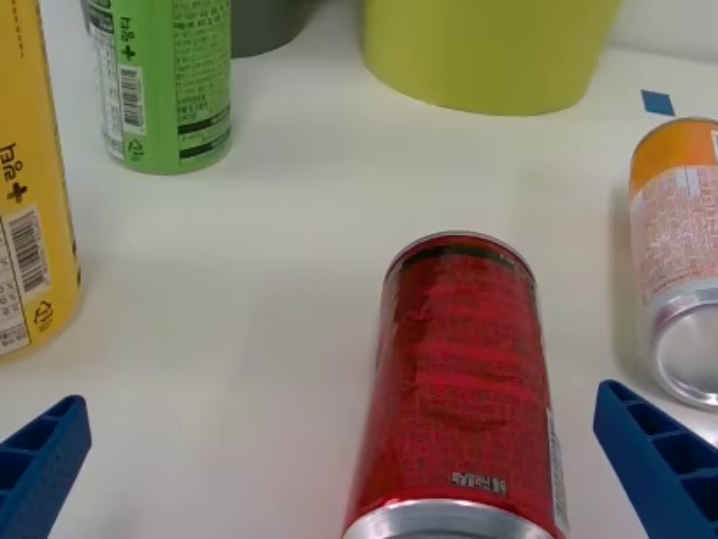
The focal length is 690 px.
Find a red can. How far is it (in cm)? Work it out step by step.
Pixel: (457, 436)
Edges: (367, 421), (558, 453)
Apparent span = sqrt((558 - 367)^2 + (453 - 421)^2) = 194 px
Physical span: about 4.7 cm
Distance from the camera = focal length * physical span / apparent span = 690 * 4.7 / 194 = 16.7 cm
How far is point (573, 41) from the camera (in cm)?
40.8
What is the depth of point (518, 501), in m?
0.144
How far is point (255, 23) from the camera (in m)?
0.457
